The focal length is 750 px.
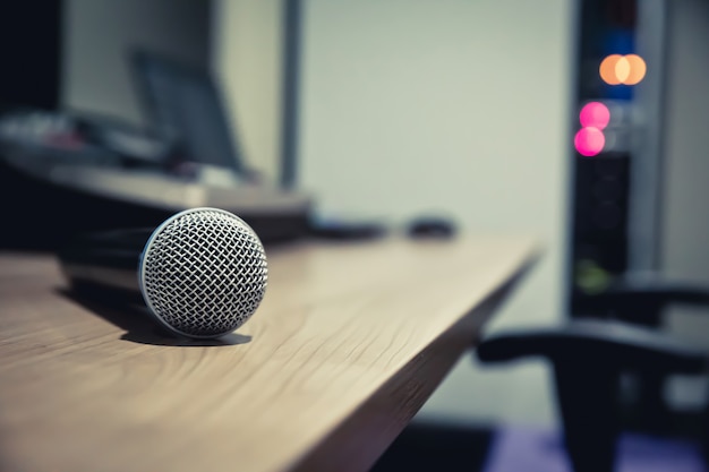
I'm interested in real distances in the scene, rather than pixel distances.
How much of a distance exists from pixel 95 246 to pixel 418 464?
1.54 metres

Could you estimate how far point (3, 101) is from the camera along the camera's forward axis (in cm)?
121

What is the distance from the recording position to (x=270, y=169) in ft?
8.57

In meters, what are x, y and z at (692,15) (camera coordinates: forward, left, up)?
(2.78, -1.25, 0.82)

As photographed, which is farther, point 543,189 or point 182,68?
point 543,189

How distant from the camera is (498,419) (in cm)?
244

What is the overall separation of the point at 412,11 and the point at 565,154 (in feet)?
2.30

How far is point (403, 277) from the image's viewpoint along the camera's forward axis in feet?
2.60

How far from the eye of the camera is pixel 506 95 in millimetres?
2475

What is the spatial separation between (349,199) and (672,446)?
127cm

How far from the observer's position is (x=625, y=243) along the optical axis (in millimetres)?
3641

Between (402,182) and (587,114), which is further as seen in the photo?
(587,114)

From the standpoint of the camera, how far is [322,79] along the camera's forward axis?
8.54ft

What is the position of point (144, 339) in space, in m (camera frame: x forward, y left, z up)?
(0.38, 0.11, -0.05)

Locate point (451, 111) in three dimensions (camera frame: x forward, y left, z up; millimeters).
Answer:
(2514, -324, 417)

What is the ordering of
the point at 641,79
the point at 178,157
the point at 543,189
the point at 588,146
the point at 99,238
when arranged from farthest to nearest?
the point at 588,146 → the point at 641,79 → the point at 543,189 → the point at 178,157 → the point at 99,238

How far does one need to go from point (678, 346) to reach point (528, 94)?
1.83 m

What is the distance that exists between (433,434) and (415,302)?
177cm

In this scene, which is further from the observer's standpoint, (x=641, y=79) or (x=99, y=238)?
(x=641, y=79)

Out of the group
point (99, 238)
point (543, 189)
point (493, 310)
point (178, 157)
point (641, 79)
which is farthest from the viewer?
point (641, 79)

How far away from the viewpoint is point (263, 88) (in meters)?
2.61

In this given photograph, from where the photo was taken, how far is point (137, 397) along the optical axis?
0.26 m

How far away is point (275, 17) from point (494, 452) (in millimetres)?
1596
